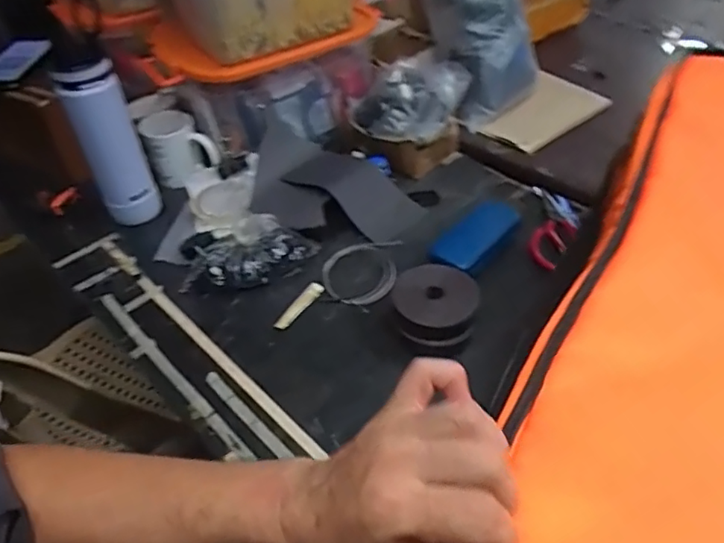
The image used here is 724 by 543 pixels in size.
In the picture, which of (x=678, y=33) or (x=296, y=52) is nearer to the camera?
(x=296, y=52)

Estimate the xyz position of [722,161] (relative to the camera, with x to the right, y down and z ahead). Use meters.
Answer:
(0.326, -0.099, 0.514)

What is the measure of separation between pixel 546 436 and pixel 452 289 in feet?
0.994

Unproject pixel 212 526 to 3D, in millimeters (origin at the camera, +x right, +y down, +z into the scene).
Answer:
(-88, 150, 336)

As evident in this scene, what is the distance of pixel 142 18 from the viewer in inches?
36.76

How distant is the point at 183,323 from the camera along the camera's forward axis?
0.710 m

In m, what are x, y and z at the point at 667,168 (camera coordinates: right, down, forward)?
(0.274, -0.092, 0.511)

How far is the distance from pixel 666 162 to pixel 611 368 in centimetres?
23.7

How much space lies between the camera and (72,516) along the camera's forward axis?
1.146 ft

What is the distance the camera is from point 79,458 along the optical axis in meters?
0.392

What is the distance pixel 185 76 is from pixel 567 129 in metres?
0.630

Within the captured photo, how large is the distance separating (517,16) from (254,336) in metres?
0.677

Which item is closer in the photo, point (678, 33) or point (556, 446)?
point (556, 446)

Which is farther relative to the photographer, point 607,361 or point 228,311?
point 228,311

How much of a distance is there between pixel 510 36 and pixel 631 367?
2.294ft

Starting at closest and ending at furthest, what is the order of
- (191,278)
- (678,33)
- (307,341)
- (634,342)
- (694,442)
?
(694,442) < (634,342) < (307,341) < (191,278) < (678,33)

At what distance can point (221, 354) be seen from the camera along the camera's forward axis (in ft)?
2.191

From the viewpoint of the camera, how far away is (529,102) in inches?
39.86

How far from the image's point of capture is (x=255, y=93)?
85.8cm

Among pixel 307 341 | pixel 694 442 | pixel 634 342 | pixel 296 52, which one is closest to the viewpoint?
pixel 694 442

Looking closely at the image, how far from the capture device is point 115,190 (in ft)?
3.154

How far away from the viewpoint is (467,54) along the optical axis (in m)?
0.935

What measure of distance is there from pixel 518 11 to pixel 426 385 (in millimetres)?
822
